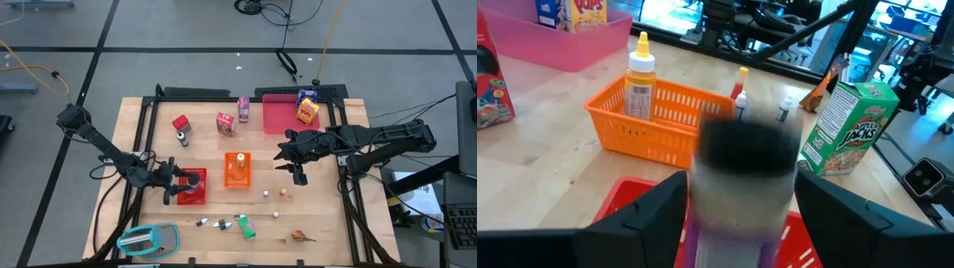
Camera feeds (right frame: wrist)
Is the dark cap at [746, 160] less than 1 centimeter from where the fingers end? no
